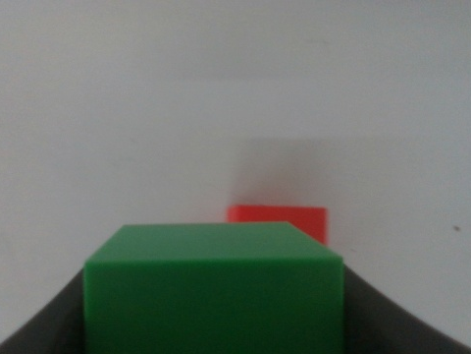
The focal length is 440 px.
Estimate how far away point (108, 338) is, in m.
0.092
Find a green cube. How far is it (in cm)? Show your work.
Location: (201, 288)
Endpoints: (84, 288), (342, 288)
Size in the image = 342 - 84 = 258 px
True size ≈ 5.5 cm
Depth = focal length * true size / size in the image = 440 * 5.5 / 258 = 9.4 cm
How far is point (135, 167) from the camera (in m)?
0.278
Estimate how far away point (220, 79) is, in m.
0.287
